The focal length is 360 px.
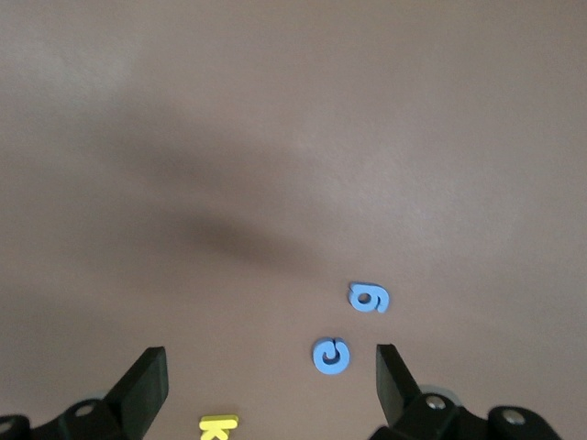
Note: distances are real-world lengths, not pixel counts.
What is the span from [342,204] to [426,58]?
0.446 ft

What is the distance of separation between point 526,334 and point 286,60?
0.317 meters

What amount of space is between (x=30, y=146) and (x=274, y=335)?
0.847 feet

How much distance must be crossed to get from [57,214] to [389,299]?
0.292 metres

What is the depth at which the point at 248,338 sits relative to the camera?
1.026ft

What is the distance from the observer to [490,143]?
0.966 ft

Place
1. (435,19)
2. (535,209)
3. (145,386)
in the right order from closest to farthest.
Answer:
(145,386), (435,19), (535,209)

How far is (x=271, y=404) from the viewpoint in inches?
12.64

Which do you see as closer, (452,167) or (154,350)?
(154,350)

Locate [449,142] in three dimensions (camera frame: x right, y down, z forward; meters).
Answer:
(0.128, -0.066, 0.294)

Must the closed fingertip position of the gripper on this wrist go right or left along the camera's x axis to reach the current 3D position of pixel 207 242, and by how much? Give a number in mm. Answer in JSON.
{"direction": "left", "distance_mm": 63}

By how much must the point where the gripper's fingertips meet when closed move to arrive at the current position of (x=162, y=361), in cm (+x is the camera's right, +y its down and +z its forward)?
(-4.4, -0.2, -1.9)

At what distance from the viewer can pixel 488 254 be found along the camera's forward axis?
1.006 ft

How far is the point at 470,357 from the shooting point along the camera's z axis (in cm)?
31.8

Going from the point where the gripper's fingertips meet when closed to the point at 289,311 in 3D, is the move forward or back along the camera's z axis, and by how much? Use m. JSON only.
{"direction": "forward", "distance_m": 0.146}

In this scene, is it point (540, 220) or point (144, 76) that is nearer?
point (144, 76)

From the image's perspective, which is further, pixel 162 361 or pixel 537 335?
pixel 537 335

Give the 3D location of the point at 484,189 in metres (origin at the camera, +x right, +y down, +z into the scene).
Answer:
(0.161, -0.027, 0.299)

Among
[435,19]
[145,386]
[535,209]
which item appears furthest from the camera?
[535,209]

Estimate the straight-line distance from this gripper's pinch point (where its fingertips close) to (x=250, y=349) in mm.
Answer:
162

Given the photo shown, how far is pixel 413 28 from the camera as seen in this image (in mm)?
282

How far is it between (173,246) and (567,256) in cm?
34.1

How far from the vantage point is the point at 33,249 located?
29.9 cm

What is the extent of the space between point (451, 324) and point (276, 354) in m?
0.158

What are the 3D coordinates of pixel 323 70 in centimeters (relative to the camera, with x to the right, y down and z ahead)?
(2.2, -12.2, 28.4)

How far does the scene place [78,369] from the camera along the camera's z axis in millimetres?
313

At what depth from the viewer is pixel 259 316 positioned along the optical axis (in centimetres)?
31.0
